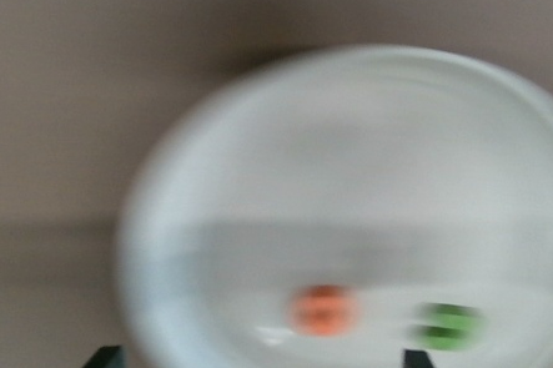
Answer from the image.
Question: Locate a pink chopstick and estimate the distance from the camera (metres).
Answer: I don't see a pink chopstick.

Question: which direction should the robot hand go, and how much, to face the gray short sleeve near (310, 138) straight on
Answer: I can't find the gray short sleeve in this picture.

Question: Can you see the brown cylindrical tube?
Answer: no

